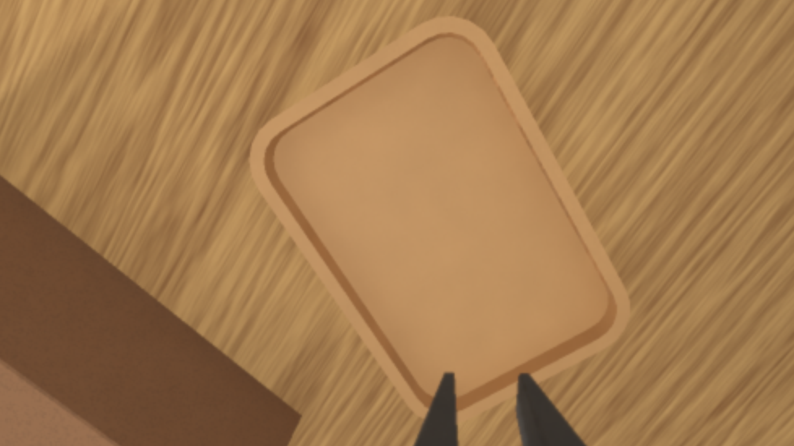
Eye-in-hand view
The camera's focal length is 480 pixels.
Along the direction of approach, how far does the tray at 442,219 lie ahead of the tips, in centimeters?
14.3 centimeters
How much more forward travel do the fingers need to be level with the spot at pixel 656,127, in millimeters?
148 millimeters
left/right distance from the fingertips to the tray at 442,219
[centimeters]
left by 1.0 centimeters
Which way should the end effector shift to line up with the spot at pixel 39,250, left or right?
left
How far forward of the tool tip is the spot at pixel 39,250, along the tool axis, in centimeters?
12.1 centimeters
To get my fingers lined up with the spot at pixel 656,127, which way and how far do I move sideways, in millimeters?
right by 98 millimeters
